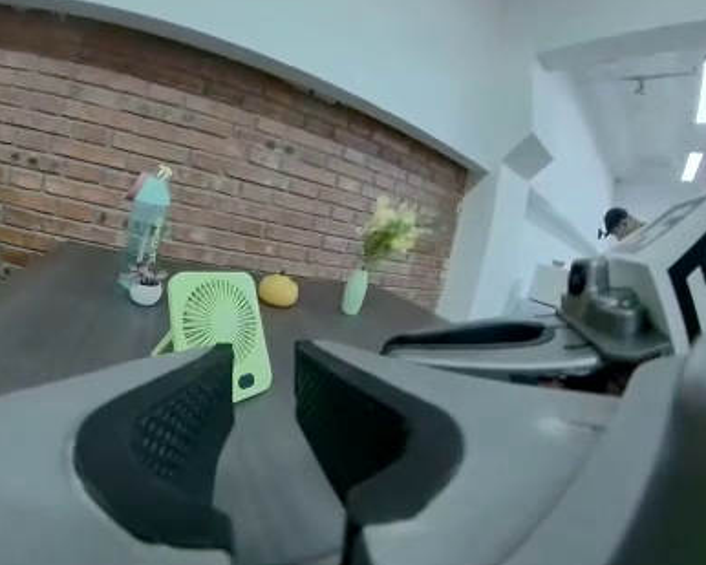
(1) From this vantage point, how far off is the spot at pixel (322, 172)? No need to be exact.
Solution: The camera is 96 centimetres from the spot at pixel (322, 172).
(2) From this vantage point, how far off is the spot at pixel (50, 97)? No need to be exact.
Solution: The camera is 34 centimetres from the spot at pixel (50, 97).
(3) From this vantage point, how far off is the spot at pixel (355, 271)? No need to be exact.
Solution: The camera is 78 centimetres from the spot at pixel (355, 271).
